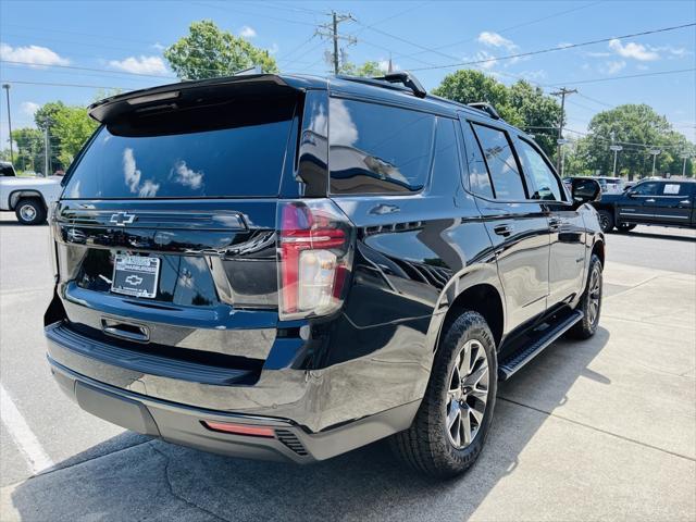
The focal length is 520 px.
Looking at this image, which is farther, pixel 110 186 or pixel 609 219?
pixel 609 219

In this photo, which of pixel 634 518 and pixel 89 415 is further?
pixel 89 415

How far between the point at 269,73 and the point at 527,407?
2.74 m

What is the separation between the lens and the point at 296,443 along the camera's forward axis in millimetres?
1817

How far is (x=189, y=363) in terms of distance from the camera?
1.92m

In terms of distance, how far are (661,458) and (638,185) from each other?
52.2 ft

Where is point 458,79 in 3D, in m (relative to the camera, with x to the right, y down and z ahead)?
(11.85, -19.43, 55.47)

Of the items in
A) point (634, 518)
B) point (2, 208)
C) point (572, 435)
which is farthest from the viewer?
point (2, 208)

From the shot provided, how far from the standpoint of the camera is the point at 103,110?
2500mm

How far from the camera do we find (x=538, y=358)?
14.8 feet

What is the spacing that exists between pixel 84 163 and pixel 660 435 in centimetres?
362

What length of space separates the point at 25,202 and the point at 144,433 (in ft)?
51.9

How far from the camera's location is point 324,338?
1.77 m

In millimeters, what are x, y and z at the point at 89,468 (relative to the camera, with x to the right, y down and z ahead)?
(-1353, 1085, 2707)

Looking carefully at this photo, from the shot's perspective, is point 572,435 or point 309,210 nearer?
point 309,210

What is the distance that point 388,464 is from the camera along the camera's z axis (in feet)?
8.99

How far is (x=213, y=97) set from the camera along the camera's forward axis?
215 centimetres

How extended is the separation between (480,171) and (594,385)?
2045 millimetres

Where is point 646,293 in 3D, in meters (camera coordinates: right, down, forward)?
(4.33, 0.47, 7.50)

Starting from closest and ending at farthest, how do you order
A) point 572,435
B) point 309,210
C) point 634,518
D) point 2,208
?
point 309,210
point 634,518
point 572,435
point 2,208

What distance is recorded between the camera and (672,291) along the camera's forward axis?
25.0 feet

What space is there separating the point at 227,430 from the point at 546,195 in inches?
122

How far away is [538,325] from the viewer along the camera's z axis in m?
3.94
